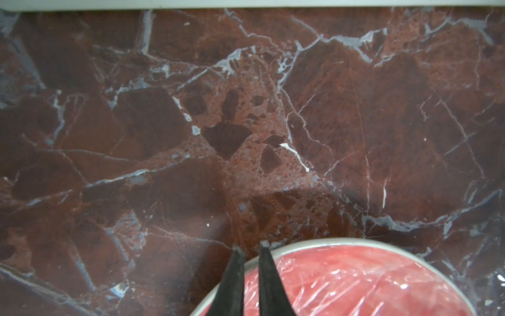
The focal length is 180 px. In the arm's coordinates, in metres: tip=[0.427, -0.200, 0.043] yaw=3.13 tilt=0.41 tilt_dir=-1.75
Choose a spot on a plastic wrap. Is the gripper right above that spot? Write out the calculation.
Plastic wrap: at (337, 280)
Where the gripper would land: (248, 229)
Error right in the picture ≈ 0.059 m
Error up in the picture ≈ -0.029 m
Picture right, in the arm's axes = (cos(yaw), sin(yaw)) = (cos(3.13), sin(3.13)) = (-1.000, 0.012)
Picture up, in the arm's axes = (-sin(yaw), cos(yaw)) = (-0.012, -1.000)
Move = error right × picture right + error up × picture up = 0.059 × (-1.000, 0.012) + (-0.029) × (-0.012, -1.000) = (-0.059, 0.030) m
New position = tip + move = (0.427, -0.200) + (-0.059, 0.030) = (0.368, -0.170) m
Length of the move = √((-0.059)² + 0.030²) = 0.066 m
Lined up (within 0.02 m)? 0.066 ≥ 0.02, so no
